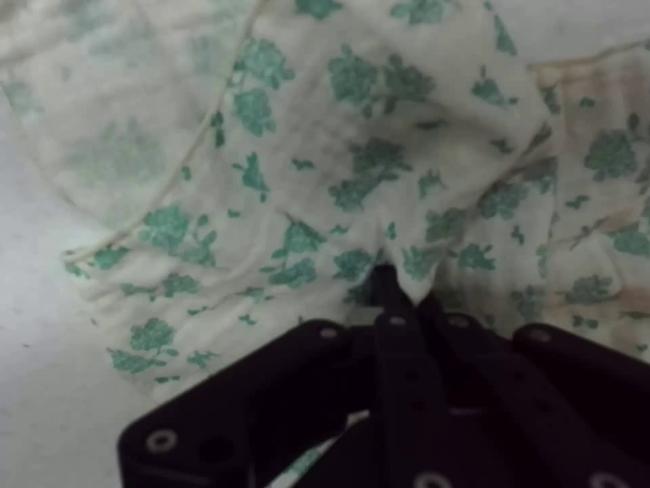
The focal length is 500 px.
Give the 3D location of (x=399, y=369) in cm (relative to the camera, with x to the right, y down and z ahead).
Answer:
(1.5, 2.5, 10.0)

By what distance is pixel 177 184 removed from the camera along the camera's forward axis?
148 mm

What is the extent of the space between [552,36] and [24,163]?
15.5 centimetres

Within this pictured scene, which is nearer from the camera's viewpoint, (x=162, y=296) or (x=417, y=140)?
(x=417, y=140)

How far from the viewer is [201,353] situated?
173 millimetres

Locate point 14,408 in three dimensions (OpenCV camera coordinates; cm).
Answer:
(-12.5, 6.6, 19.7)

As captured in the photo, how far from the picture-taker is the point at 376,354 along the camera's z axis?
10.7 centimetres

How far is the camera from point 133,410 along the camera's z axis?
0.20 meters

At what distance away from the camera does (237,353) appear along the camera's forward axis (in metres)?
0.17

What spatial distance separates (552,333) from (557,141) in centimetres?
5.9

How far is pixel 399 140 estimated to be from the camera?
0.14m

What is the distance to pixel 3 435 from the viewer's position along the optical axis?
205 millimetres

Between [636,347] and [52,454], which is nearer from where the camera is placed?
[636,347]

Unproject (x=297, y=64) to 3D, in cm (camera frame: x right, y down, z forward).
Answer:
(-0.7, -4.8, 13.3)

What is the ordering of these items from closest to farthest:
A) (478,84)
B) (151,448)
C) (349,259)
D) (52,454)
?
(151,448)
(478,84)
(349,259)
(52,454)

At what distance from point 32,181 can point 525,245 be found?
0.489 ft

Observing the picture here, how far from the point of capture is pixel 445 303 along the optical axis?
0.16 metres

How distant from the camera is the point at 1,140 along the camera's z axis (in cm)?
14.1

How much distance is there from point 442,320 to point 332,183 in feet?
0.17

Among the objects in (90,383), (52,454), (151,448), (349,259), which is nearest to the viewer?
(151,448)

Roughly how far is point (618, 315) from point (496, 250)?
5.1 centimetres

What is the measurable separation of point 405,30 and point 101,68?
82 millimetres

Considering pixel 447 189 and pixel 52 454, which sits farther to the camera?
pixel 52 454
